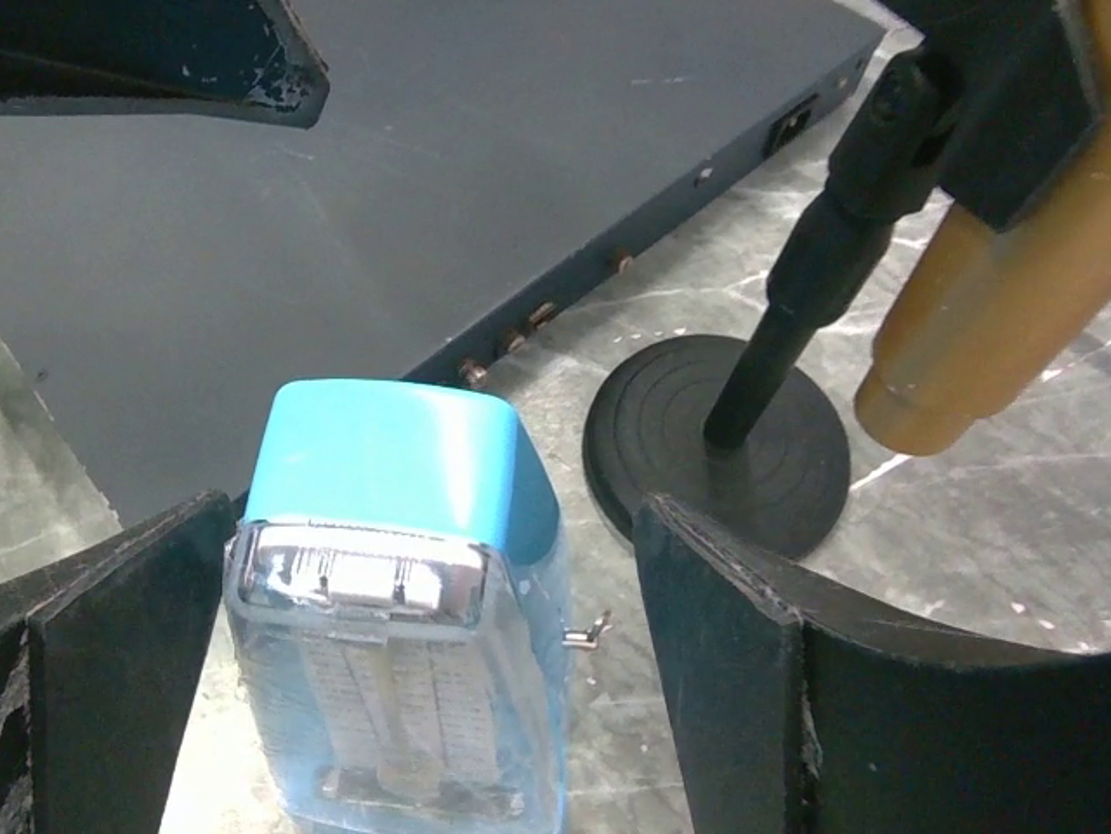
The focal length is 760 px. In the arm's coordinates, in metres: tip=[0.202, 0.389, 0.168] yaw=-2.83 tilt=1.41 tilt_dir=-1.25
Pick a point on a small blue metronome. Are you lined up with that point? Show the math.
Small blue metronome: pixel (398, 459)
Going straight down, the gripper lands at: (432, 508)
Error right in the image ≈ -0.001 m
Error up in the image ≈ -0.011 m (measured parallel to the ground, though from here the point appears above the landing spot)
Image right, in the arm's axes = (cos(yaw), sin(yaw)) = (cos(-2.83), sin(-2.83)) = (-0.952, -0.307)
Image up, in the arm's axes = (-sin(yaw), cos(yaw)) = (0.307, -0.952)
Move = error right × image right + error up × image up = -0.001 × (-0.952, -0.307) + (-0.011) × (0.307, -0.952) = (-0.002, 0.011) m
Target = tip + move = (0.202, 0.389) + (-0.002, 0.011) = (0.200, 0.400) m
Distance to move = √((-0.002)² + 0.011²) = 0.011 m
Lined up (within 0.02 m)? 0.011 < 0.02, so yes
